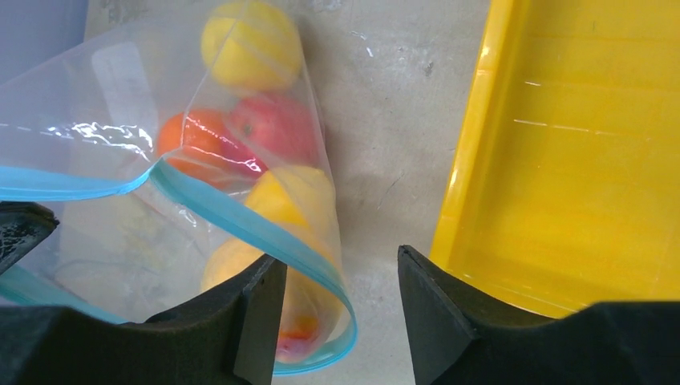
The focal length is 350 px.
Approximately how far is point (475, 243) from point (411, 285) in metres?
0.149

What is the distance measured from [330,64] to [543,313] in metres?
0.251

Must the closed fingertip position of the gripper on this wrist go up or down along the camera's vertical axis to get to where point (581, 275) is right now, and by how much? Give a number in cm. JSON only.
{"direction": "down", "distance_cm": 2.4}

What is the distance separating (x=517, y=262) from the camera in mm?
239

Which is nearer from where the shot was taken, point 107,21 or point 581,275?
point 581,275

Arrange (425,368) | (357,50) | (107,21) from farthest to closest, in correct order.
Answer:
1. (107,21)
2. (357,50)
3. (425,368)

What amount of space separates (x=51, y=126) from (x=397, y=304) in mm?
483

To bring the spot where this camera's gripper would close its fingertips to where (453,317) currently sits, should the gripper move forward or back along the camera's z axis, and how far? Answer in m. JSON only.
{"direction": "back", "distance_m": 0.072}

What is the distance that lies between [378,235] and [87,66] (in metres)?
0.431

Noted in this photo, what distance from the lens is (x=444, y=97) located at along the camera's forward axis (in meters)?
0.259

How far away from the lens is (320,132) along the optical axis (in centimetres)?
29.4

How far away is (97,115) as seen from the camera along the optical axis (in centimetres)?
42.6

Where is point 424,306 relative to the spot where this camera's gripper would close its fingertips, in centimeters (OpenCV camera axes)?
(2.5, 0.6, -4.7)

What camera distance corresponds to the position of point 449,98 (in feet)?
0.845

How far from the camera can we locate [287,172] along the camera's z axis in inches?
9.69

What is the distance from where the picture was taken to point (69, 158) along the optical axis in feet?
1.462

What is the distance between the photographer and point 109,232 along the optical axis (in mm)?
450

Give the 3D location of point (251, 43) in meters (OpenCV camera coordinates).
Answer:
(-0.072, -0.116, 0.262)

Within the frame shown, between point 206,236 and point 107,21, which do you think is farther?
point 107,21

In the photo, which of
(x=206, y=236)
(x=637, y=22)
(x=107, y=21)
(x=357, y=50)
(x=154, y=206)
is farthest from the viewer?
(x=107, y=21)

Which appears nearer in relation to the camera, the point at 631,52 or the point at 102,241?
the point at 631,52

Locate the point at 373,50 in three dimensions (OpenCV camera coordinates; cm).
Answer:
(2.2, -11.9, 28.3)

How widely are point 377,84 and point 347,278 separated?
164 millimetres

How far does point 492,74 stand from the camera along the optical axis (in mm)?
187

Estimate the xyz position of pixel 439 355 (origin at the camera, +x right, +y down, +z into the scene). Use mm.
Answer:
(23, 39, 85)

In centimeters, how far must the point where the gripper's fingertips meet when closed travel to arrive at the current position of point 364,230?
14.3

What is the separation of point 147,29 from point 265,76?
24.1cm
